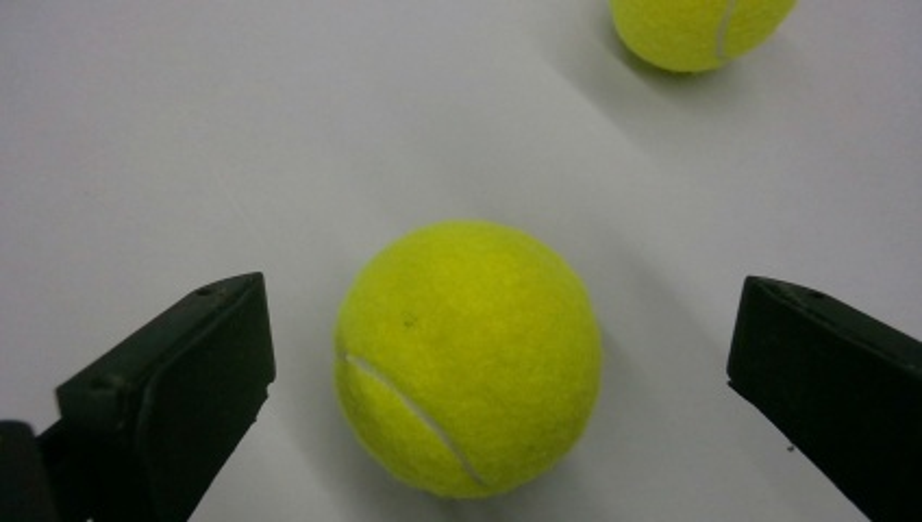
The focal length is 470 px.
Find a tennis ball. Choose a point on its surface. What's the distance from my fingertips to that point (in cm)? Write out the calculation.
Where the fingertips would meet: pixel (497, 288), depth ~ 11.2 cm
Tennis ball: pixel (468, 353), depth ~ 8.8 cm
Forward = object depth - fingertip depth = 8.8 - 11.2 = -2.4 cm
Right of the fingertips ~ -0.7 cm
Down from the fingertips ~ 1.1 cm
Total distance = sqrt(forward**2 + right**2 + down**2) = sqrt((-2.4)**2 + (-0.7)**2 + 1.1**2) = 2.7 cm
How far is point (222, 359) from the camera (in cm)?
7.2
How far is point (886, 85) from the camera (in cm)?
20.4
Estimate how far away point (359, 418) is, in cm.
9.8
